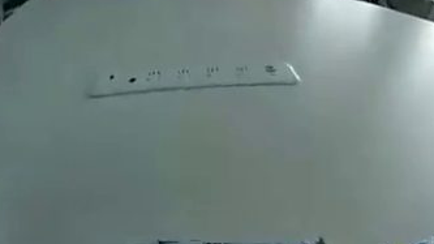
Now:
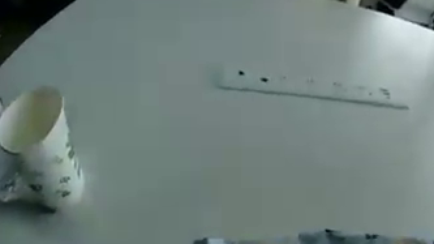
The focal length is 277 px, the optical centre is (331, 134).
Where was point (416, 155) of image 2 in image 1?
[298, 136]
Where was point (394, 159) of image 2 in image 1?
[266, 145]
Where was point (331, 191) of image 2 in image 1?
[181, 193]
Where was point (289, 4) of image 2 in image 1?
out of view
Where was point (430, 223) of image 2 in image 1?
[307, 219]
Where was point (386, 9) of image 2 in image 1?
out of view
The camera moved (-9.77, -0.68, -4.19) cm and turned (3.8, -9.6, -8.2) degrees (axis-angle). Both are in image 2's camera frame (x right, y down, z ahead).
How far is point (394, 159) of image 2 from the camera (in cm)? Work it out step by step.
In image 1: (266, 145)
Lens distortion: small
Without the rotation = (266, 145) rotated by (-3.8, 9.6, 8.2) degrees = (311, 157)
Shift in x = 311 - 394 = -83 px
Pixels from centre = 311 - 331 = -20 px
Depth = (focal length * move right - pixels from centre * move ahead) / shift = (277 * (-9.77) - (-20) * (-4.19)) / (-83) = (-2706.29 - 83.8) / (-83) = -2790.09 / (-83) = 33.6 cm
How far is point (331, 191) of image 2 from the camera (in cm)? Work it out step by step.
In image 1: (181, 193)
Lens distortion: too large to triangulate
Estimated depth ~ 26.1 cm
